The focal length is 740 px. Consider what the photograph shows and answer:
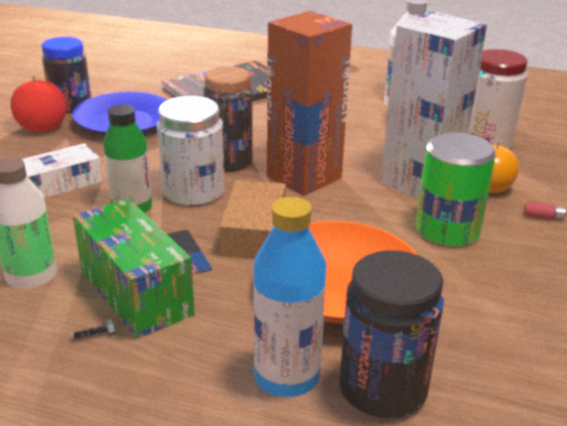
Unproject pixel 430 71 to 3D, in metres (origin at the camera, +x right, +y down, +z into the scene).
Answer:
(0.165, -0.158, 0.841)

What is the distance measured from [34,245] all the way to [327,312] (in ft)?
0.97

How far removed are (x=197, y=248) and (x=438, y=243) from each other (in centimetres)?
26.9

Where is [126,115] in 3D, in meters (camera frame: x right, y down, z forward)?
(-0.172, -0.107, 0.821)

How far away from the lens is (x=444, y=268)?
0.80m

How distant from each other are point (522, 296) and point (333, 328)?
0.20m

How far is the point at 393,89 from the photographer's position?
88.3 cm

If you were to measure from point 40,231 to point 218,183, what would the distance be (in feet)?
0.78

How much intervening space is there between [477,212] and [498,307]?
0.387 ft

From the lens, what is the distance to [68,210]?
886 millimetres

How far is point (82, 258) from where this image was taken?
0.76 meters

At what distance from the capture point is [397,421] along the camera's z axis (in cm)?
60.9

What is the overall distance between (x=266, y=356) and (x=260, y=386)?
4.0cm

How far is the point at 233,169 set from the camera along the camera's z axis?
3.170ft

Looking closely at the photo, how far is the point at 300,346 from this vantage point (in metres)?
0.60

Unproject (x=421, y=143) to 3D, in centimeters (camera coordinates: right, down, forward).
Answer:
(16.4, -8.3, 88.7)

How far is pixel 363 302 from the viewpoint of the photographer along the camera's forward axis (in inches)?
22.13

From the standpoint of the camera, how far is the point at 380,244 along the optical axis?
0.79 metres
